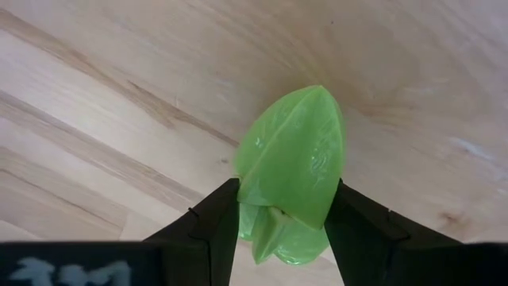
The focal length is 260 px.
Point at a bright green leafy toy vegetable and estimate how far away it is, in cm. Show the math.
Position in the image: (290, 153)
Endpoints: (239, 175), (340, 175)
Span in the image = 340 - 239 = 101 px
Actual span: about 3.6 cm
Distance from the camera = focal length * actual span / span in the image = 260 * 3.6 / 101 = 9.3 cm
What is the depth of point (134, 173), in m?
0.138
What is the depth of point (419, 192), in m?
0.122
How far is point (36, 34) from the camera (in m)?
0.104
